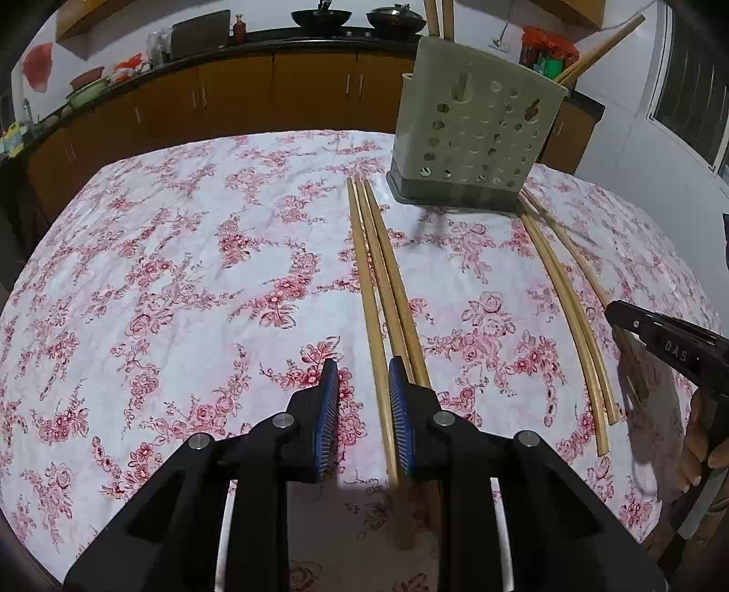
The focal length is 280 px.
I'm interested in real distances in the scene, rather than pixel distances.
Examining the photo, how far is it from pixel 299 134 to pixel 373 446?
0.360 metres

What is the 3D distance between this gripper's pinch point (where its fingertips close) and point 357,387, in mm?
10

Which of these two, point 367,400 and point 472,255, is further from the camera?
point 472,255

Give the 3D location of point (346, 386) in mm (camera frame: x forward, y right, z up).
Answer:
(132, -8, -44)

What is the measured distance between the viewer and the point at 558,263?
7.98 inches

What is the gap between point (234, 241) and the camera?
7.30 inches

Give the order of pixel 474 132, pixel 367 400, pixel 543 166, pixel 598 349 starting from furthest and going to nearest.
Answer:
1. pixel 543 166
2. pixel 474 132
3. pixel 598 349
4. pixel 367 400

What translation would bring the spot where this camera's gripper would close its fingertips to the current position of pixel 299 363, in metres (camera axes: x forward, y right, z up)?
(0.006, -0.032, 0.001)

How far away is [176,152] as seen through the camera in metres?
0.287

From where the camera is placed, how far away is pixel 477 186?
0.228 m

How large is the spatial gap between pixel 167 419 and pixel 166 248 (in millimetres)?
132

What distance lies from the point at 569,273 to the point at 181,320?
1.001 feet

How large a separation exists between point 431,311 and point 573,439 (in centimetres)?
12.3

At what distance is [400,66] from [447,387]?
1411 millimetres

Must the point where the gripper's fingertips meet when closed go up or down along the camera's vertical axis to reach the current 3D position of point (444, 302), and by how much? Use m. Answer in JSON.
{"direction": "up", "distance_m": 0.030}

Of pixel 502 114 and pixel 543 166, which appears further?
pixel 543 166

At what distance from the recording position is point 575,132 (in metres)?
1.181

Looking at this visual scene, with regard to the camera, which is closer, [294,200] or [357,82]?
[294,200]

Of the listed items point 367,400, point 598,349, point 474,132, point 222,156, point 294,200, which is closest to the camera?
point 367,400

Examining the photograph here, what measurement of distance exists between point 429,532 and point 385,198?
239mm

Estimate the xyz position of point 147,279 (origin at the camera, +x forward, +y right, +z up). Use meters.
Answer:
(0.156, -0.153, 0.011)

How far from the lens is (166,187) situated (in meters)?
0.229

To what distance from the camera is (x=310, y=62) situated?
933mm

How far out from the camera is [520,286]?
18.6cm

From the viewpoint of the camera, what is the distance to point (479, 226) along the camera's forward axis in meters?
0.225

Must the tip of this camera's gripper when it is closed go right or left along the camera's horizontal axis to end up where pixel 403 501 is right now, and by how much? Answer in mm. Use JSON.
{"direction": "right", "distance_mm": 18}

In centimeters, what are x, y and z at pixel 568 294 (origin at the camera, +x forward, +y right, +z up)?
(18.3, 16.5, 0.1)
